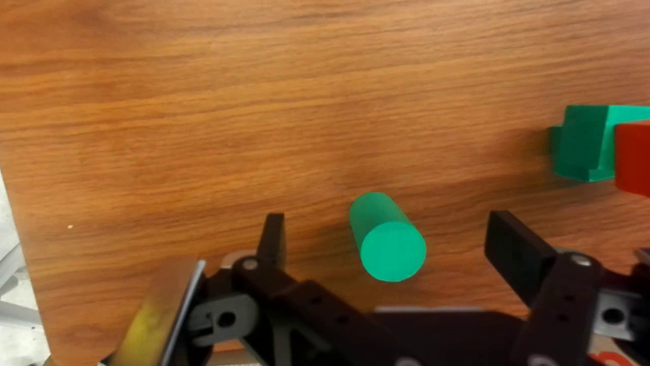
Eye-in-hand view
### What's the straight distance from the green cylinder at column 391, row 244 over to the green block at column 585, row 151? A rough figure will do.
10 cm

### For my lab report, what is the width of the green cylinder? A rough figure will do.
3 cm

